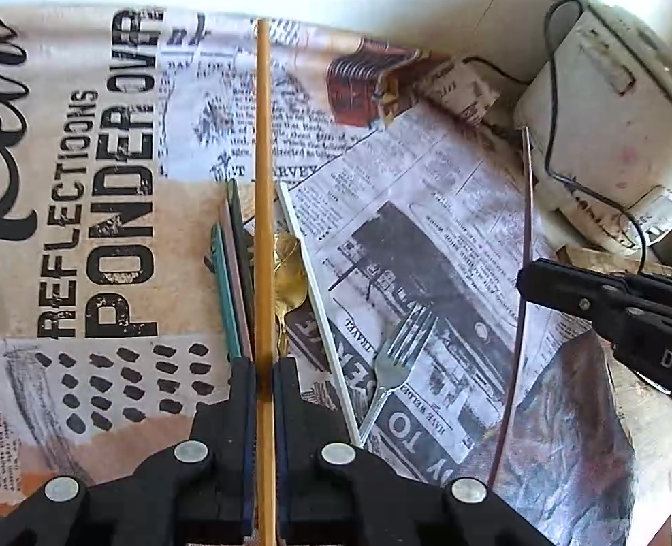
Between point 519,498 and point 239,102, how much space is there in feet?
1.228

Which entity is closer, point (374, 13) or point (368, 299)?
point (368, 299)

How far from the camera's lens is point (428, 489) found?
0.074m

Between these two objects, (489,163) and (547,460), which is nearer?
(547,460)

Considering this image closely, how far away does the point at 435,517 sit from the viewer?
6.7 cm

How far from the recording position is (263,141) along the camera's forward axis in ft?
0.512

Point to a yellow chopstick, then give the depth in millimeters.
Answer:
(263, 207), 145 millimeters

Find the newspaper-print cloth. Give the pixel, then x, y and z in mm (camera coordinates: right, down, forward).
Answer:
(103, 207), at (-145, -41, 232)

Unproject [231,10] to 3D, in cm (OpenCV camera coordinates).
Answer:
(-8.4, -23.4, 31.1)

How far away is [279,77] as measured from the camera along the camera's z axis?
1.168 feet

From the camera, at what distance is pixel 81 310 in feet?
0.653

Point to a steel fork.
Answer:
(397,359)

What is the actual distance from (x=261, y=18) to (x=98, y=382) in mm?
330

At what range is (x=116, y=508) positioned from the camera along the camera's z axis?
59 mm

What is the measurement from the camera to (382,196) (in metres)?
0.323

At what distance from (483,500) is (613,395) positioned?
1.091 ft

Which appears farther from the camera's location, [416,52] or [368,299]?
[416,52]

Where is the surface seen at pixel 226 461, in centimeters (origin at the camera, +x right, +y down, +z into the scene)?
(-2.1, 3.7, 7.5)

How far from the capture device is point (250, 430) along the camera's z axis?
8.5 cm

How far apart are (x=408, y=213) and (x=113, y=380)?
240 millimetres
